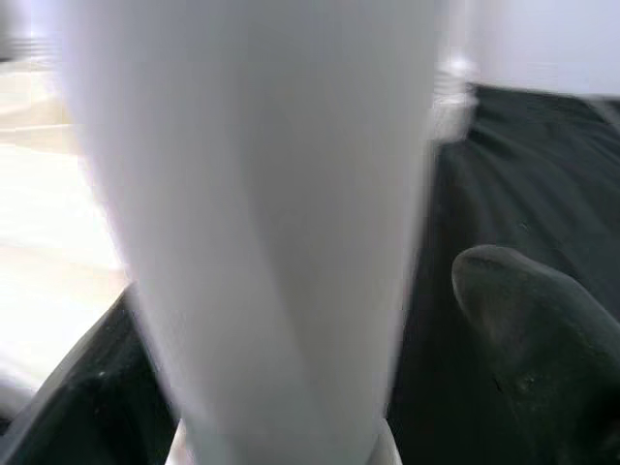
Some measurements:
camera-to-point [591, 325] distance: 6.4 centimetres.
depth of point [118, 47]: 9.4 centimetres.
camera-to-point [127, 27] distance: 8.9 centimetres.
point-to-point distance point [60, 377]–point [252, 146]: 4.9 centimetres.
point [127, 27]–point [591, 325] distance: 11.0 centimetres.
distance point [118, 47] to point [121, 301]: 6.3 centimetres.
